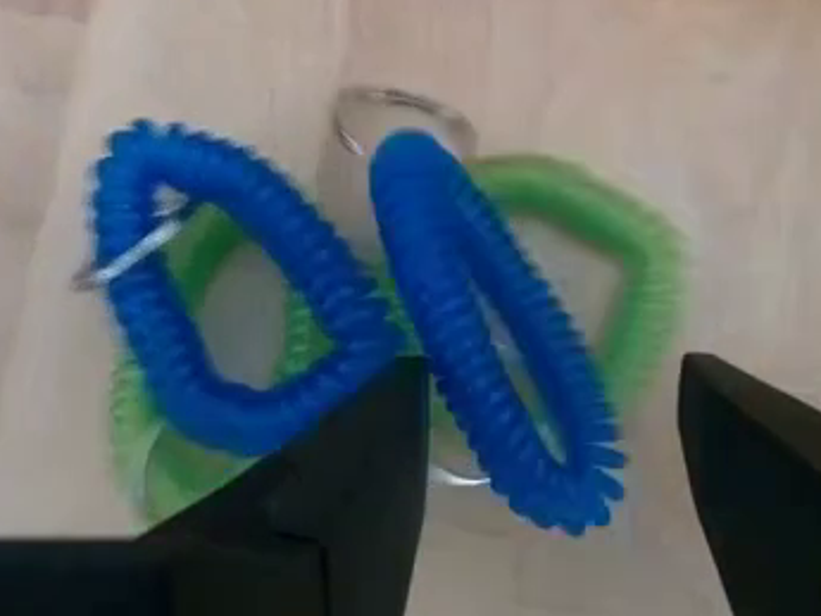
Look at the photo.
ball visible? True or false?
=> False.
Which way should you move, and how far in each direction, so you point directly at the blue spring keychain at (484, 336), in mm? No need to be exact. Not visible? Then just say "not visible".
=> 10 millimetres left; 4 millimetres up.
